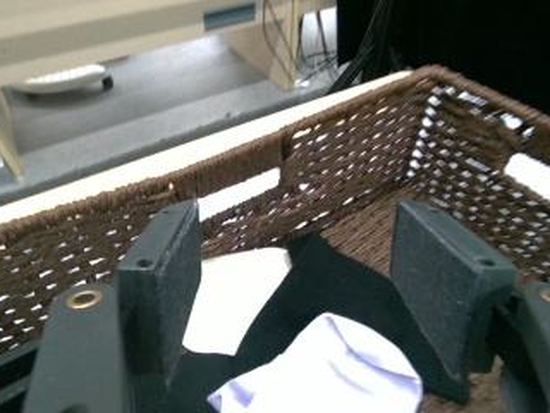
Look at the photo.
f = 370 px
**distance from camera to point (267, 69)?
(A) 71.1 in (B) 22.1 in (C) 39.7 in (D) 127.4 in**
(A)

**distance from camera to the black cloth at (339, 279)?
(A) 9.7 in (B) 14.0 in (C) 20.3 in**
(A)

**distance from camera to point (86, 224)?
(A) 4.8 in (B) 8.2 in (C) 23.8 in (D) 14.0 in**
(B)

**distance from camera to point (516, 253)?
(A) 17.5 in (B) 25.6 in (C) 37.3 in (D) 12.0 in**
(D)

